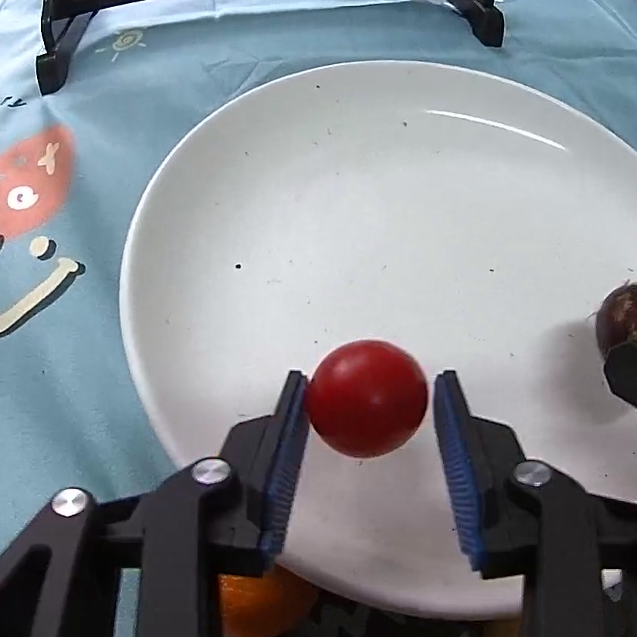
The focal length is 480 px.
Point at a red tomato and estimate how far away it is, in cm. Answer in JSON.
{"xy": [367, 398], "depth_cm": 10.9}
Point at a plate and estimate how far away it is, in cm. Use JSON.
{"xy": [456, 216], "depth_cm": 22.0}
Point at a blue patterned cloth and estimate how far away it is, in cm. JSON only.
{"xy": [2, 418], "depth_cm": 13.7}
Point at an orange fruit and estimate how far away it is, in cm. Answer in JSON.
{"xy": [263, 607], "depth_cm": 10.0}
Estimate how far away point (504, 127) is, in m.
0.250
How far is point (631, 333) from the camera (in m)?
0.132
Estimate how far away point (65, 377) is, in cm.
15.3
